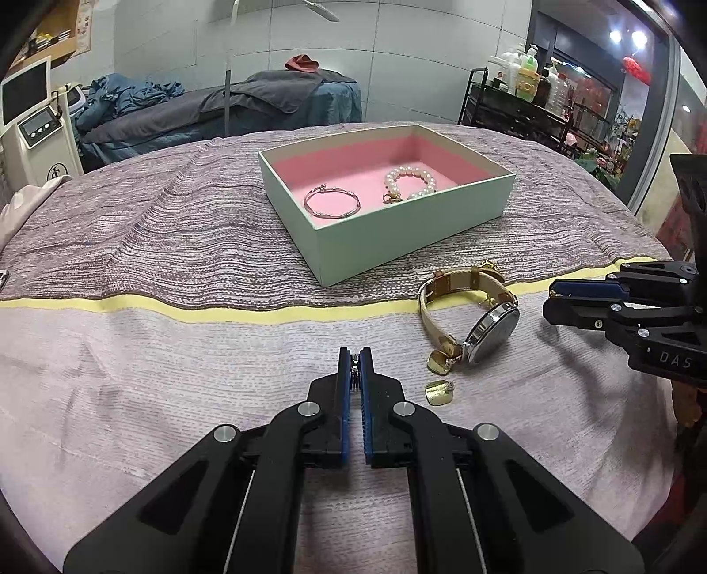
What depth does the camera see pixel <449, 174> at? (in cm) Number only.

28.4

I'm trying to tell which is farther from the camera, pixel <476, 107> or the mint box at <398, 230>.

pixel <476, 107>

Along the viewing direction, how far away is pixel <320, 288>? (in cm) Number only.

17.8

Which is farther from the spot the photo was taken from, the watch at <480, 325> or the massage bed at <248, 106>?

massage bed

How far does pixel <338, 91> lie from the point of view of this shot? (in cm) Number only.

77.8

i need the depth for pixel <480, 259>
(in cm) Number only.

19.9

